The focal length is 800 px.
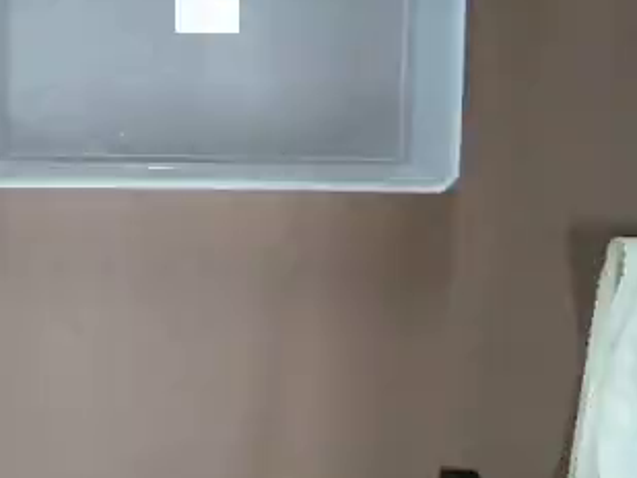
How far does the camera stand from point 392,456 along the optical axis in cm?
61.1

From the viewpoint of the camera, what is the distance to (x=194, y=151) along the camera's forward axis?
1.879 feet

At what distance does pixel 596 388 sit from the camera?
0.606 metres

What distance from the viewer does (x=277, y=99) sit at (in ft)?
1.878

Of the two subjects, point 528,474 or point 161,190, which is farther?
point 528,474

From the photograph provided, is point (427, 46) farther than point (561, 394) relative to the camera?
No

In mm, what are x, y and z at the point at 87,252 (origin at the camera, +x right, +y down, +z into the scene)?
(-169, 10, 572)

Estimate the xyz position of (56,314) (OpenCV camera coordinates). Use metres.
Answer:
(-0.193, 0.055, 0.576)

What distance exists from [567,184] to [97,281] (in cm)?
34.9

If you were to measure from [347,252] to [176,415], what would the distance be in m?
0.176

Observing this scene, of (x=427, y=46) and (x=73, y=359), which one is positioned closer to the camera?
(x=427, y=46)

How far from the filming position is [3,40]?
0.553 meters

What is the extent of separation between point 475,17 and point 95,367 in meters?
0.374

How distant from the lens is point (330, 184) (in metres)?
0.488

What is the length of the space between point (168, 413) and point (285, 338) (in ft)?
0.341

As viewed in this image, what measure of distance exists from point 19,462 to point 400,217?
1.111 ft

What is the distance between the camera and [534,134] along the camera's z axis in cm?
58.9

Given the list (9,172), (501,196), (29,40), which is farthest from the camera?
(501,196)

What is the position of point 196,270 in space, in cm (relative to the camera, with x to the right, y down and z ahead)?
(-9.0, 2.3, 58.1)

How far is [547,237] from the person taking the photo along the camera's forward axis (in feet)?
1.969

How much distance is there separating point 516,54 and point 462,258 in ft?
0.496

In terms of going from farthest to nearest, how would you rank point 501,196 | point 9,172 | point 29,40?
point 501,196, point 29,40, point 9,172

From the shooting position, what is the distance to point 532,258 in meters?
0.601
